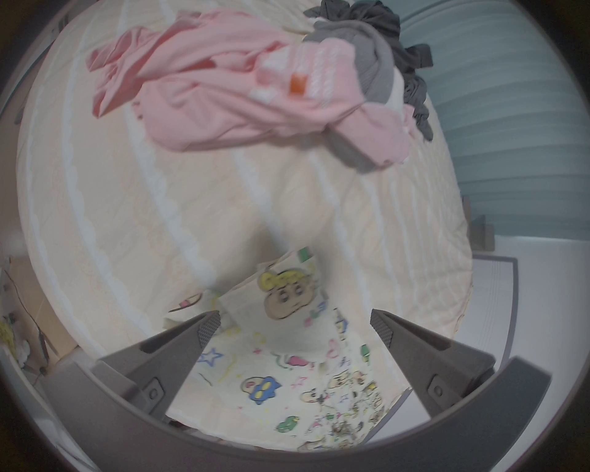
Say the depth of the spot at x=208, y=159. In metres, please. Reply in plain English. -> In camera coordinates, the spot at x=208, y=159 has a depth of 0.121 metres.
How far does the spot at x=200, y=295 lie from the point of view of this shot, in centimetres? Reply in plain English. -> The camera sees the spot at x=200, y=295 at a depth of 12.0 centimetres.
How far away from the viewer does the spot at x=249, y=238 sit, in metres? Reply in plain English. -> The spot at x=249, y=238 appears at a camera distance of 0.142 metres.
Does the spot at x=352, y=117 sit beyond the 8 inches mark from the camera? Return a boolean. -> false
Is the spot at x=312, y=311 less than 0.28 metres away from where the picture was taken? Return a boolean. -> true
